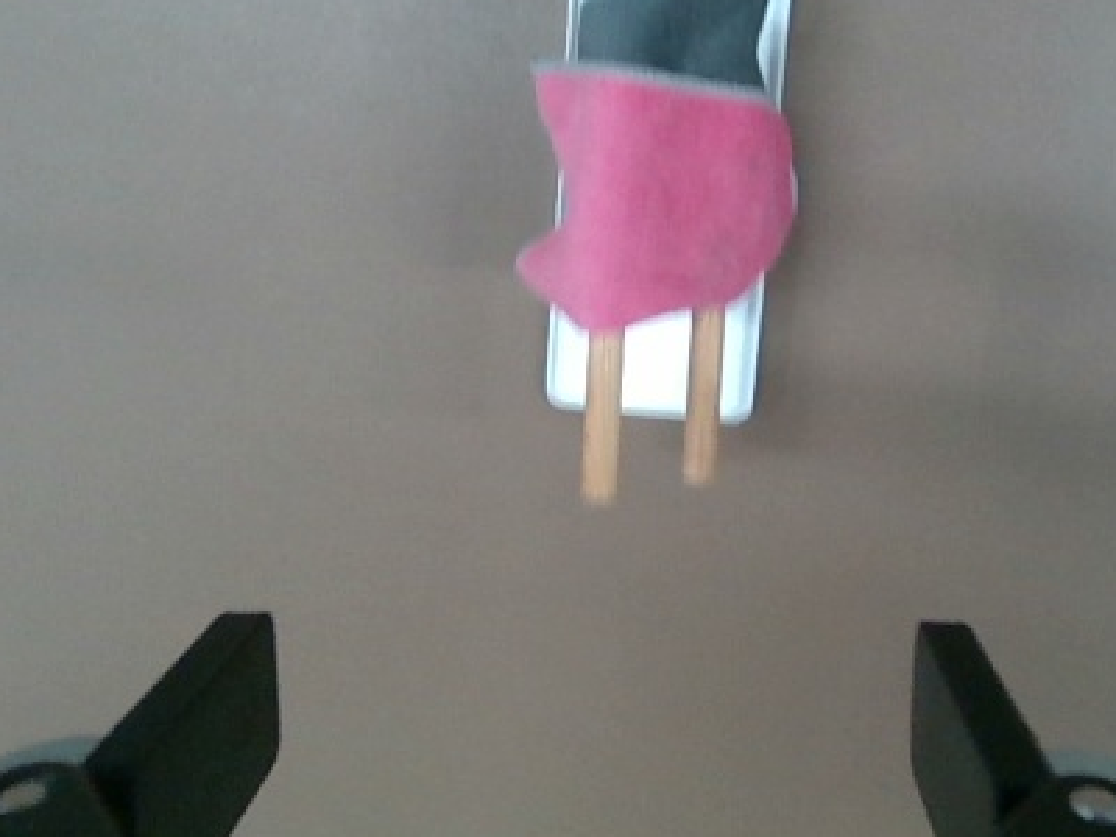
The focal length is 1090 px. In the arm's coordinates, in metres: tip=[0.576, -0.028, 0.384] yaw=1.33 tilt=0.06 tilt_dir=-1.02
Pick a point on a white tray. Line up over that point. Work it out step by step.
White tray: pixel (654, 358)
Where the gripper would land: (681, 291)
Offset right in the picture ≈ -0.013 m
Offset up in the picture ≈ -0.027 m
Picture right, in the arm's axes = (cos(yaw), sin(yaw)) = (cos(1.33), sin(1.33)) = (0.238, 0.971)
Picture up, in the arm's axes = (-sin(yaw), cos(yaw)) = (-0.971, 0.238)
Move = offset right * picture right + offset up * picture up = -0.013 * (0.238, 0.971) + (-0.027) * (-0.971, 0.238) = (0.023, -0.019) m
Target = tip + move = (0.576, -0.028) + (0.023, -0.019) = (0.599, -0.047) m
Length of the move = sqrt(0.023^2 + (-0.019)^2) = 0.030 m
Lined up to begin with (within 0.02 m)? 0.030 >= 0.02, so no
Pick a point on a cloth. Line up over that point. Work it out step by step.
Cloth: pixel (673, 163)
Where the gripper would land: (681, 291)
Offset right in the picture ≈ 0.002 m
Offset up in the picture ≈ 0.069 m
Picture right, in the arm's axes = (cos(yaw), sin(yaw)) = (cos(1.33), sin(1.33)) = (0.238, 0.971)
Picture up, in the arm's axes = (-sin(yaw), cos(yaw)) = (-0.971, 0.238)
Move = offset right * picture right + offset up * picture up = 0.002 * (0.238, 0.971) + 0.069 * (-0.971, 0.238) = (-0.067, 0.018) m
Target = tip + move = (0.576, -0.028) + (-0.067, 0.018) = (0.509, -0.010) m
Length of the move = sqrt((-0.067)^2 + 0.018^2) = 0.069 m
Lined up to begin with (within 0.02 m)? 0.069 >= 0.02, so no
